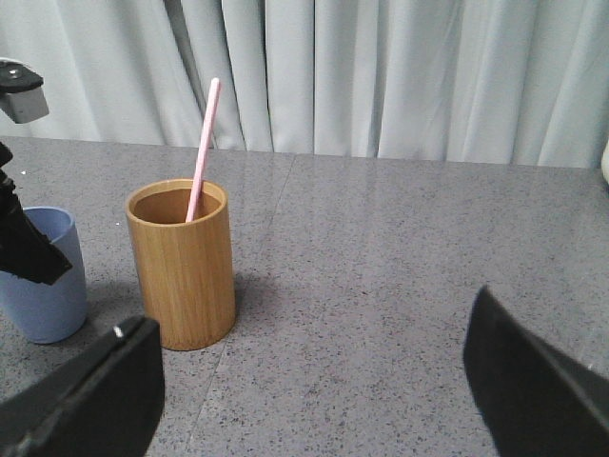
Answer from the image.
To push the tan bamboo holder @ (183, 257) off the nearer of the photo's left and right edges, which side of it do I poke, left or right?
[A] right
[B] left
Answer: [A] right
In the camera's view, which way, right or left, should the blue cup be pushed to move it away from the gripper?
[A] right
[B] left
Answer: [B] left
